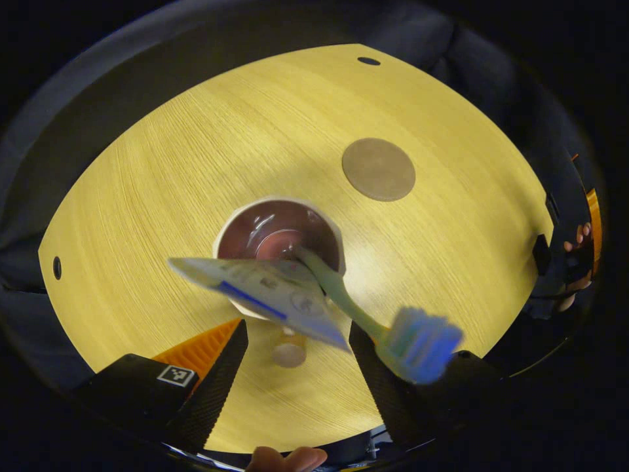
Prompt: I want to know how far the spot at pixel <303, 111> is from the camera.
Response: Estimated at 26.6 centimeters.

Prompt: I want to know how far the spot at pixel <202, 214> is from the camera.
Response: Estimated at 23.1 centimeters.

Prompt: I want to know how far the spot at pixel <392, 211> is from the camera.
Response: Estimated at 24.6 centimeters.

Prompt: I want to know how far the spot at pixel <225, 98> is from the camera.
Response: Estimated at 27.2 centimeters.

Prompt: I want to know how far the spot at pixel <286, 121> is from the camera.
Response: Estimated at 26.1 centimeters.

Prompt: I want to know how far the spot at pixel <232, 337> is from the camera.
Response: Estimated at 11.4 centimeters.

